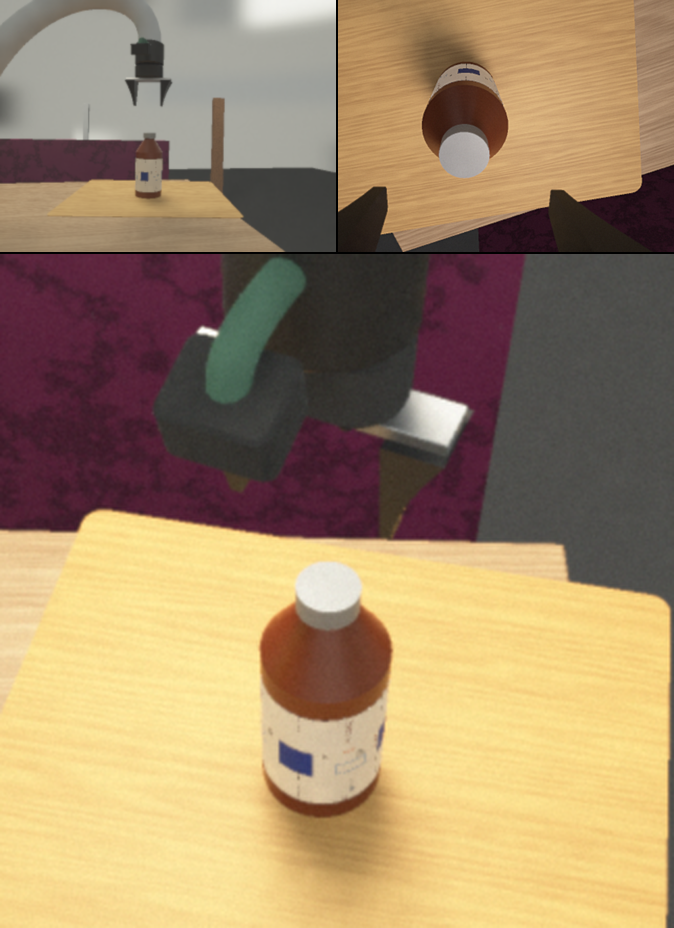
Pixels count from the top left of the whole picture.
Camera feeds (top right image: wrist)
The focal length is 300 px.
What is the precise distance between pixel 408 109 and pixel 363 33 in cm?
9.1

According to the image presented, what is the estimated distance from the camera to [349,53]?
290 mm

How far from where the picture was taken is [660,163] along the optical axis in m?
0.381

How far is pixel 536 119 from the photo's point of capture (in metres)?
0.342

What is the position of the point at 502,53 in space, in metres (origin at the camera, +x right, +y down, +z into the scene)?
(-0.004, -0.075, 0.311)

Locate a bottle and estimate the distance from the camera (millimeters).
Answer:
(465, 119), 193 millimeters

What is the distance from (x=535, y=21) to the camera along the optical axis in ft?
0.994

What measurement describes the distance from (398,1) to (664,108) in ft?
1.001

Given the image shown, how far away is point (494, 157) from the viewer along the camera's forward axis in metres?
0.352

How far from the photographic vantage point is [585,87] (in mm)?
335

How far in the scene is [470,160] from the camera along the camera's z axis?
0.182 meters

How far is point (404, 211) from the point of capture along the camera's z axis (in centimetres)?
36.5

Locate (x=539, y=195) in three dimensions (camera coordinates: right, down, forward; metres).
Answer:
(0.038, 0.082, 0.378)
